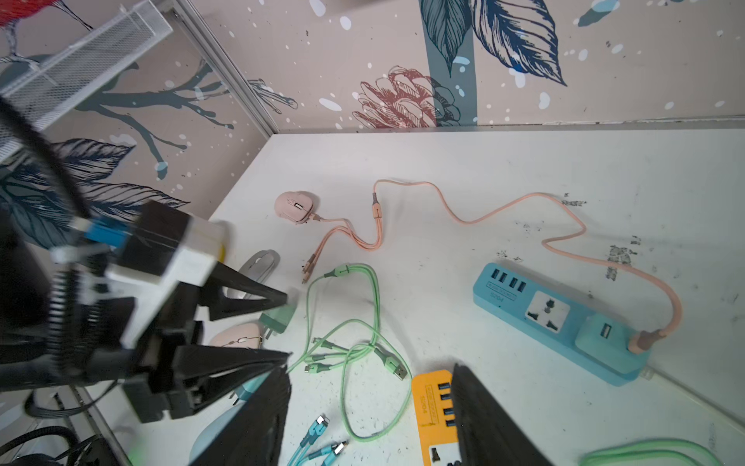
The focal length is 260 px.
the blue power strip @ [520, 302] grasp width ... 5.5 centimetres.
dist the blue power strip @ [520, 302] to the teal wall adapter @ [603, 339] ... 8.4 centimetres.
